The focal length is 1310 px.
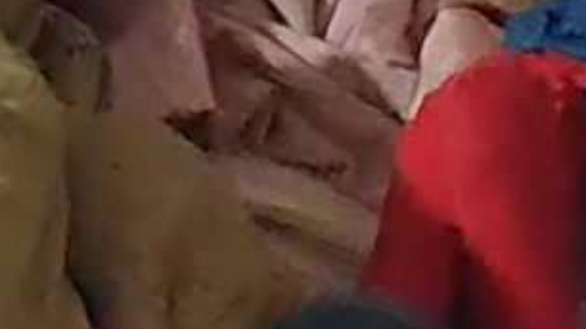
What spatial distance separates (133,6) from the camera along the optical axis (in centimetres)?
99.3

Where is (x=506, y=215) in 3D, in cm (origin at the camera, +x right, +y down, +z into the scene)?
(12.6, 3.0, 76.2)

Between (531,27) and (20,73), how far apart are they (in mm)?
343

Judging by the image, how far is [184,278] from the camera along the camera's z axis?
757 millimetres

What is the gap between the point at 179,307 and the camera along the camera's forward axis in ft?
2.433

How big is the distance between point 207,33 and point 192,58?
1.10 inches

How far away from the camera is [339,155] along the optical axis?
96.3cm

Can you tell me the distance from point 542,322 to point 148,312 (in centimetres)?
22.6

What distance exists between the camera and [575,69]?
815 millimetres

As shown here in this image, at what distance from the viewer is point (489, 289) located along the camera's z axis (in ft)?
2.489

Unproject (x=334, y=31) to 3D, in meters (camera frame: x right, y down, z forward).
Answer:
(0.031, -0.101, 0.996)

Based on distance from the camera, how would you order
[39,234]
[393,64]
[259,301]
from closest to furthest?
[39,234] < [259,301] < [393,64]

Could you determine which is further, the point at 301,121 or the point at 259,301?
the point at 301,121

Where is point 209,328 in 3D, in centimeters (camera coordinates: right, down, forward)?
(-4.6, 9.2, 73.9)

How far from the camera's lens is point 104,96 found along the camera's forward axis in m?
0.977

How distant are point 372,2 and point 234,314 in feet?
1.029

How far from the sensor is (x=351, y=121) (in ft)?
3.156

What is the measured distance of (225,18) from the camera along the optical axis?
972 millimetres

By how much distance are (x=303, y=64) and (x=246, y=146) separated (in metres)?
0.074

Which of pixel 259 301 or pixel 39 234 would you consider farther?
pixel 259 301

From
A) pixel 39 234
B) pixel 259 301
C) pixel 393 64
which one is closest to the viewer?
pixel 39 234

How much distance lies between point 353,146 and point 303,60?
0.242 ft
